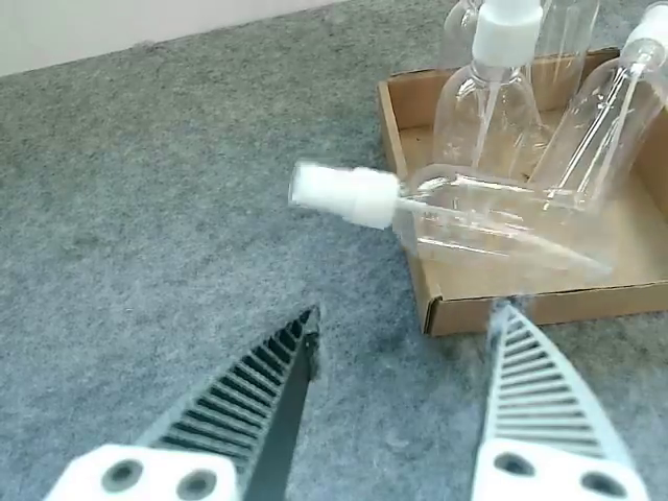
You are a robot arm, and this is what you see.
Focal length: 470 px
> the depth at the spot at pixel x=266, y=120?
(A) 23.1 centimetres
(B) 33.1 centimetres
(B)
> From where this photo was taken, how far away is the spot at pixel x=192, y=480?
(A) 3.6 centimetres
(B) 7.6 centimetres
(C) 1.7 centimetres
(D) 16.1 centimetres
(B)
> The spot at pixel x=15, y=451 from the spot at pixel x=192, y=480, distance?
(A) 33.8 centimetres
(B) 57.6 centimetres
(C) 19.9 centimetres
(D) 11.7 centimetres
(C)
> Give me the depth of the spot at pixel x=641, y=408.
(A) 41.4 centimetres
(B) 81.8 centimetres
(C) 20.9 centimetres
(C)
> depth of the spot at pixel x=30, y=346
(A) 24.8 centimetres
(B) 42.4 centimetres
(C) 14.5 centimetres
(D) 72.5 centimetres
(A)
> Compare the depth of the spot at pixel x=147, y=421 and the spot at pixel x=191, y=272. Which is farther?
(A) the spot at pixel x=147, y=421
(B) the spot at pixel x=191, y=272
(B)
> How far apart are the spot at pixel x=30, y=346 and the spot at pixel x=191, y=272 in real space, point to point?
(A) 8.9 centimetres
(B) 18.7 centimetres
(A)
